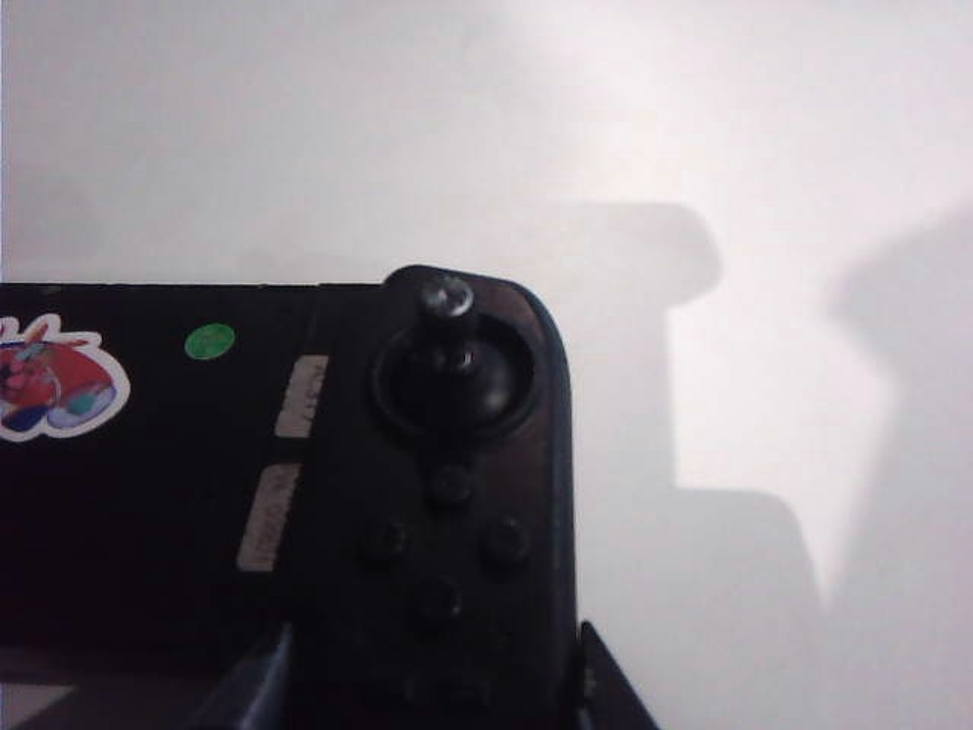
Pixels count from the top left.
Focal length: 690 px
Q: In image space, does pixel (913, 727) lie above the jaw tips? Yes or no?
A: No.
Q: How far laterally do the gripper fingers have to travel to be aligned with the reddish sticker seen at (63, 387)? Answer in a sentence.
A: Relative to the jaws, the side-to-side position of the reddish sticker seen at (63, 387) is 3.1 in left.
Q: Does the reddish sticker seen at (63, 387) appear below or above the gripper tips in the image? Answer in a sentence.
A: In the image, the reddish sticker seen at (63, 387) is above the gripper tips.
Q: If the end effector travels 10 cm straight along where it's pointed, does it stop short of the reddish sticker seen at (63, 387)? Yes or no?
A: no
